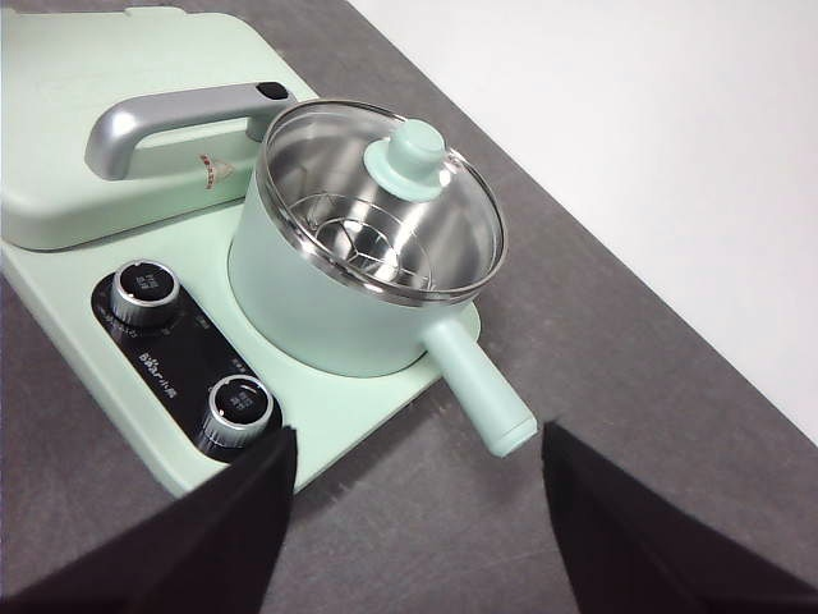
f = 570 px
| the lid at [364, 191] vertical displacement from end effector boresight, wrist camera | 0.003 meters up |
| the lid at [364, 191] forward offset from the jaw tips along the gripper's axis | 0.286 meters |
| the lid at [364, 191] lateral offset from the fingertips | 0.037 meters to the left |
